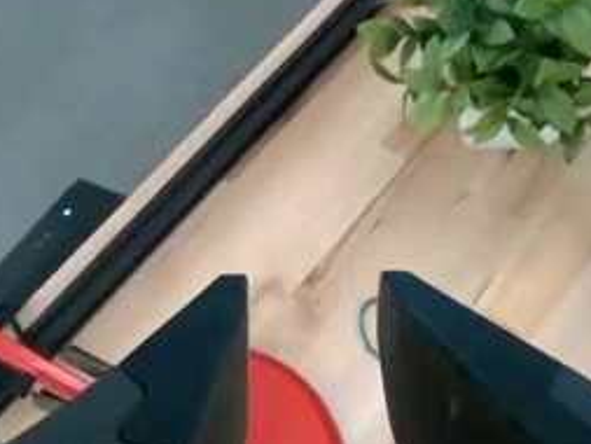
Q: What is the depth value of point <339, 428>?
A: Estimated at 0.453 m.
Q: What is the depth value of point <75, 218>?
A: Estimated at 0.906 m.
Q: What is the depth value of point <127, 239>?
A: Estimated at 0.513 m.
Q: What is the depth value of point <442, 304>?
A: Estimated at 0.095 m.
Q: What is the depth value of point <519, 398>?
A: Estimated at 0.071 m.
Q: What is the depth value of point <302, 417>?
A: Estimated at 0.433 m.
